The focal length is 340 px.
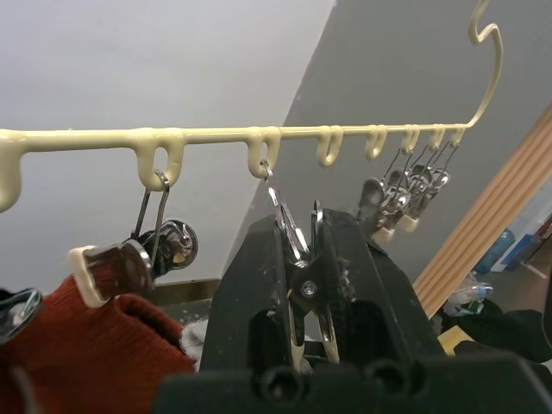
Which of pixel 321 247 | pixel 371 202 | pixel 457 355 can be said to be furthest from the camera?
pixel 371 202

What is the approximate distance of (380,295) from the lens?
67 millimetres

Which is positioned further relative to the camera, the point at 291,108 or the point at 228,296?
the point at 291,108

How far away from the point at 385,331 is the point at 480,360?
0.017m

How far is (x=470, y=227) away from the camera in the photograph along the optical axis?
16.13 inches

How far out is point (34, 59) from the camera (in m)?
0.627

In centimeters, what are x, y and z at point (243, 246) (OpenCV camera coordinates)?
(-0.9, 1.0, 8.6)

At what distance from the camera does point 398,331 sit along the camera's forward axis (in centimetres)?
6.2

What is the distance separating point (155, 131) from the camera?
82mm

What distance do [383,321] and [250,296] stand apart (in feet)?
0.087

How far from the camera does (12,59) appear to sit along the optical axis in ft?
2.005

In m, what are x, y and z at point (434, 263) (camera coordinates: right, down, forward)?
(0.203, 0.077, 0.441)

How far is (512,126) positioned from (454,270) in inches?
7.30

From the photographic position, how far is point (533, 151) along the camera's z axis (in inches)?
14.87

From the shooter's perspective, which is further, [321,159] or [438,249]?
[438,249]

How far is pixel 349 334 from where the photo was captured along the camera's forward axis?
6.7 centimetres

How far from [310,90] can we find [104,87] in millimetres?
506

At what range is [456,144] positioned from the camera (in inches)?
7.84

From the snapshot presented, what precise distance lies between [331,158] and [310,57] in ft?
2.997

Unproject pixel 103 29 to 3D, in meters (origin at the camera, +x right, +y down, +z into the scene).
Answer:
(-0.342, -0.342, 0.656)

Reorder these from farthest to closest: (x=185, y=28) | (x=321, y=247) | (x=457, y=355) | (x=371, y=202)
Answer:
(x=185, y=28)
(x=371, y=202)
(x=321, y=247)
(x=457, y=355)

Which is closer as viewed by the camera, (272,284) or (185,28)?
(272,284)

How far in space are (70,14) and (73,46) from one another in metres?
0.055
